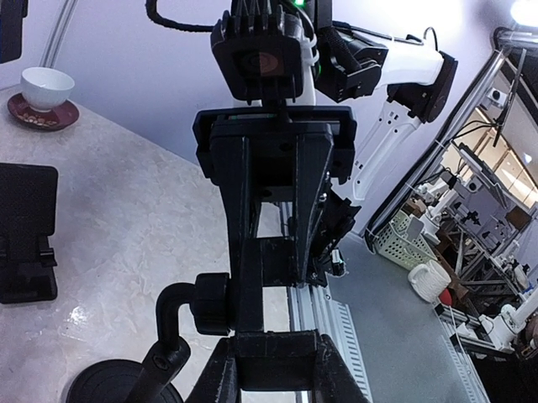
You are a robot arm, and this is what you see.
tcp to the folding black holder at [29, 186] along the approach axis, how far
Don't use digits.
Thirteen centimetres
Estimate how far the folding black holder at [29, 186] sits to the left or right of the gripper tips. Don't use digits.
Left twenty-two centimetres
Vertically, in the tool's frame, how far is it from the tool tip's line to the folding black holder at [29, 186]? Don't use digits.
Up one centimetre
